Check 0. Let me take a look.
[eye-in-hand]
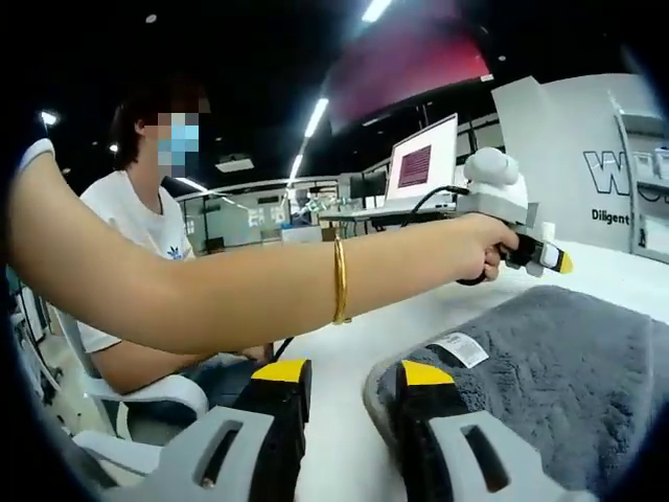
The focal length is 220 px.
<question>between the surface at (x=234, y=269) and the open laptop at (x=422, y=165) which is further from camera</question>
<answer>the open laptop at (x=422, y=165)</answer>
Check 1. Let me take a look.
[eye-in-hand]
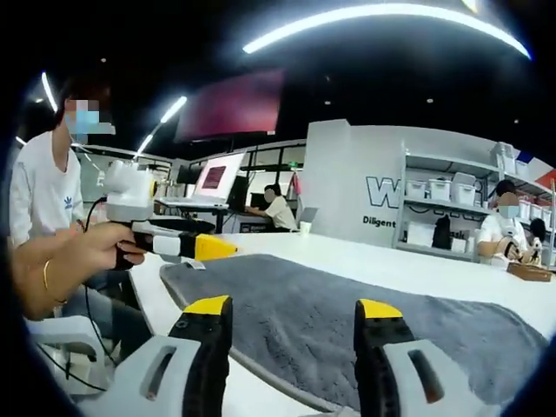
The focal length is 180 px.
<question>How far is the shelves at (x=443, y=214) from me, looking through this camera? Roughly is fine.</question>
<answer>about 198 cm</answer>
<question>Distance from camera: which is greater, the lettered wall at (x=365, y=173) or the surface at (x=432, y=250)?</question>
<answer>the lettered wall at (x=365, y=173)</answer>
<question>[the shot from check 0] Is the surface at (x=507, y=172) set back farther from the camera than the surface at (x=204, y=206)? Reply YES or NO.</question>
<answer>NO</answer>
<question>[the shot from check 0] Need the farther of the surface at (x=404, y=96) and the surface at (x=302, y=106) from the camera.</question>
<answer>the surface at (x=302, y=106)</answer>
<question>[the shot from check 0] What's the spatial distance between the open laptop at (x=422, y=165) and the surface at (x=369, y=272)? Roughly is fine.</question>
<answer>about 54 cm</answer>
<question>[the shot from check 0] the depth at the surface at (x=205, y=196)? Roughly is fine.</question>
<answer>about 508 cm</answer>
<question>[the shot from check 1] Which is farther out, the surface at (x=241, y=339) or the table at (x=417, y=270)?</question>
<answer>the table at (x=417, y=270)</answer>
